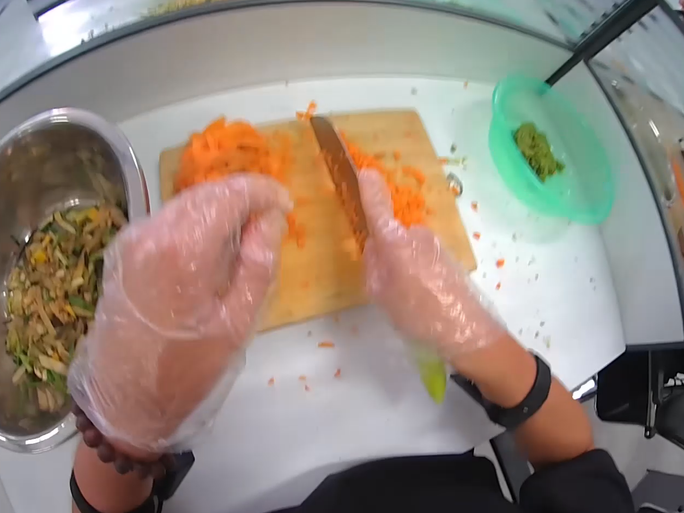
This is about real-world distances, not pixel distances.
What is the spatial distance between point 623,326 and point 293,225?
0.553 meters

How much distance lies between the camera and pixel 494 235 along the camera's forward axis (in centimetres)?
39.5

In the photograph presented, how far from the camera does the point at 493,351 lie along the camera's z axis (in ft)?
0.741

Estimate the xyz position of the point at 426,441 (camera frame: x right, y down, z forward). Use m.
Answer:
(0.091, 0.197, 0.313)

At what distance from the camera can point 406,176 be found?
36.7 cm

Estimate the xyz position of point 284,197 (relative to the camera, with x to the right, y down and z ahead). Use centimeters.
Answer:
(-3.1, -3.2, 17.7)

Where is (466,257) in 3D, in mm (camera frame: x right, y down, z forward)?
(139, -1, 357)

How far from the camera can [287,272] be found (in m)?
0.316

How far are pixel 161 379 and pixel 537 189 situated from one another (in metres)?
0.495

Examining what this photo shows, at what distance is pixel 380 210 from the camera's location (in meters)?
0.266

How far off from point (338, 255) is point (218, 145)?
0.522ft

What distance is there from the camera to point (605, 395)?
75.2cm

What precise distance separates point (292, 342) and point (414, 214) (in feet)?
0.601

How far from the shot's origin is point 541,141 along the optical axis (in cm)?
43.1

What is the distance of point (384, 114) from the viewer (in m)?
0.378

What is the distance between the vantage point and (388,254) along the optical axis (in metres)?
0.241

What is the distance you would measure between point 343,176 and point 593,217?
432 mm

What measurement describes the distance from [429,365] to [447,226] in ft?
0.557
